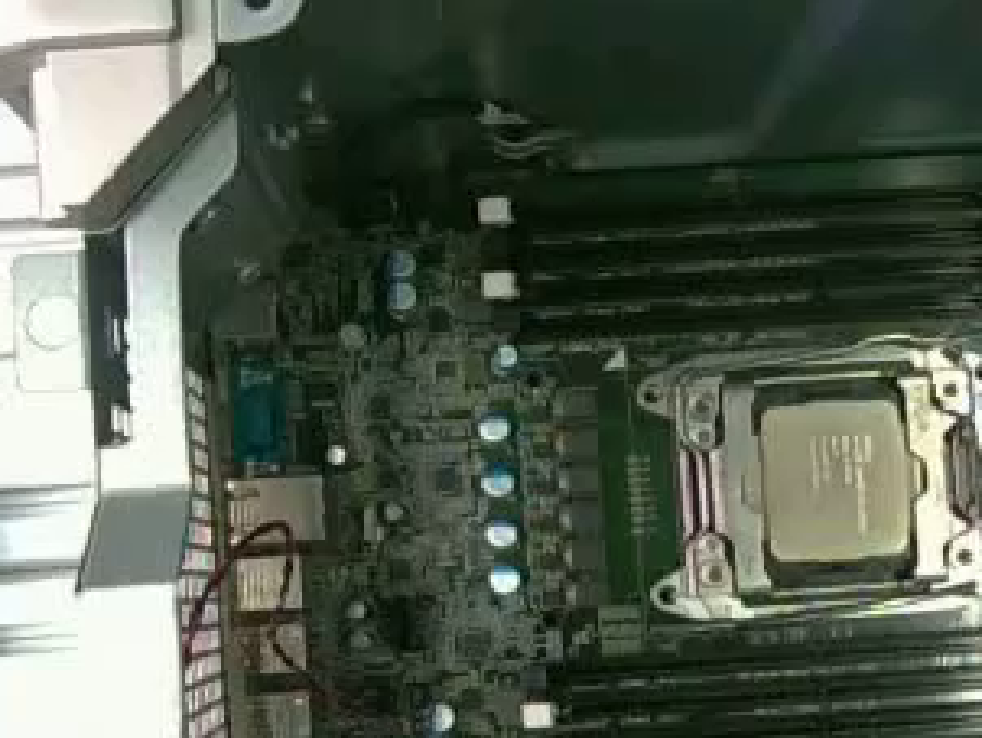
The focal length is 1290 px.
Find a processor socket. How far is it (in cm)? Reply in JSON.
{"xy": [830, 466], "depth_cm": 35.3}
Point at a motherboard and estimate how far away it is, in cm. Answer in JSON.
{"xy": [778, 593], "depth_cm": 35.5}
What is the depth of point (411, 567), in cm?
35.7
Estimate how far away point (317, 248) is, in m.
0.361
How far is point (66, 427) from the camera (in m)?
0.375
